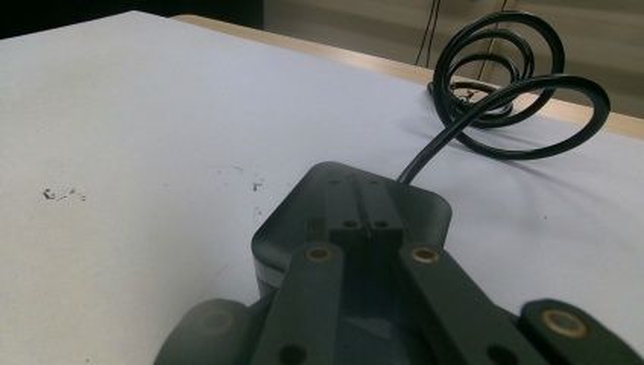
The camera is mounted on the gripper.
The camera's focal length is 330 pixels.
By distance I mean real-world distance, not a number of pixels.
Next, the distance between the spot at (564, 108) and the spot at (388, 23).
Answer: 45.6 in
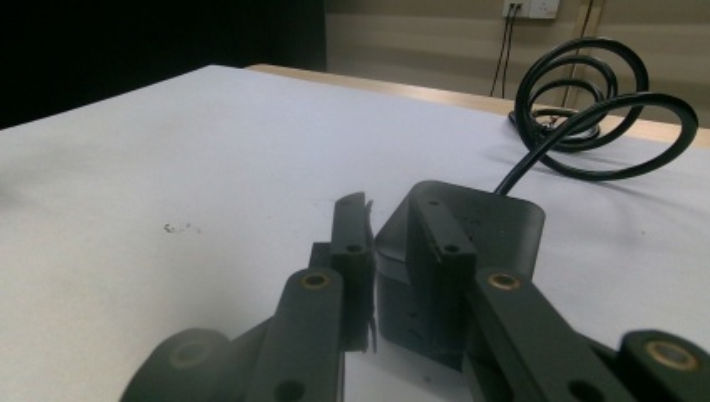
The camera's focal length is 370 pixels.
Next, the distance between the spot at (540, 190) and the spot at (518, 114).
Answer: 2.5 in
